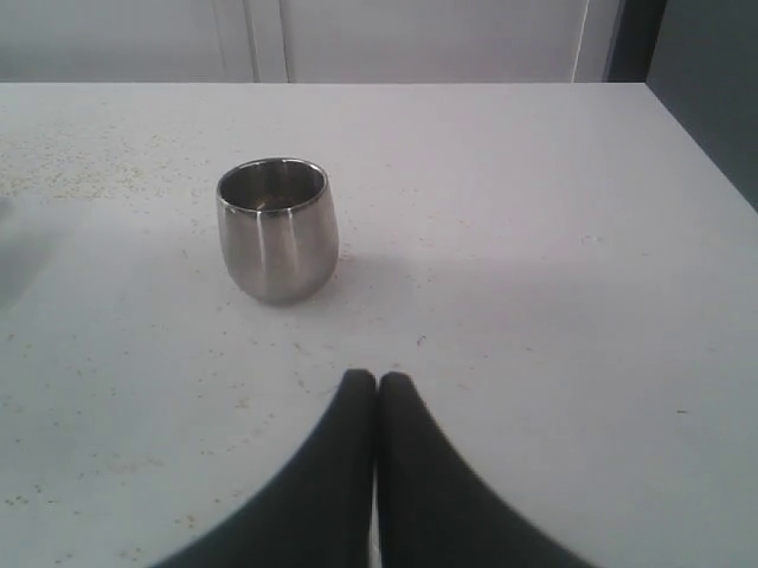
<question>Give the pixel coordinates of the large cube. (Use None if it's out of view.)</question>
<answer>None</answer>
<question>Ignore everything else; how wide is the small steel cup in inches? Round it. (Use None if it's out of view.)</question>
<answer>3</answer>
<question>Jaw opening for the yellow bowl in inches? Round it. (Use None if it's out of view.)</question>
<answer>None</answer>
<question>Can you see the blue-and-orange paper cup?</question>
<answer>no</answer>
